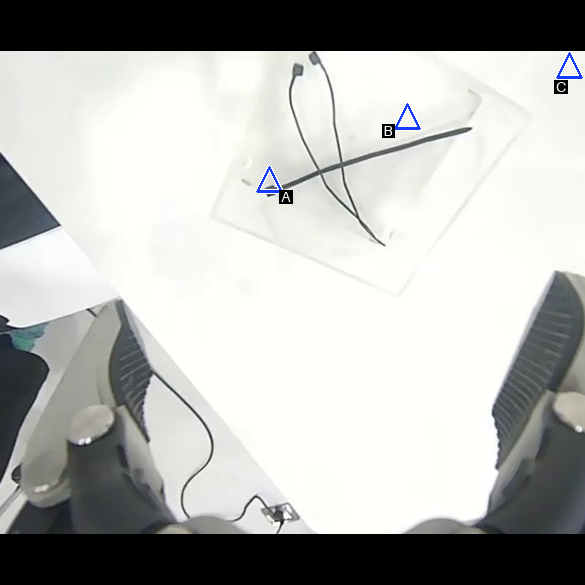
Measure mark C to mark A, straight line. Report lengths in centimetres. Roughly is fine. Close to 14 centimeters.
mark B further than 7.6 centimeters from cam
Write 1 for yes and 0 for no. 1
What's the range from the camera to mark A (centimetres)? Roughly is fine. Roughly 20 centimeters from the viewpoint.
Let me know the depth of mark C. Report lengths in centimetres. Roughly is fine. Estimated at 16 centimeters.
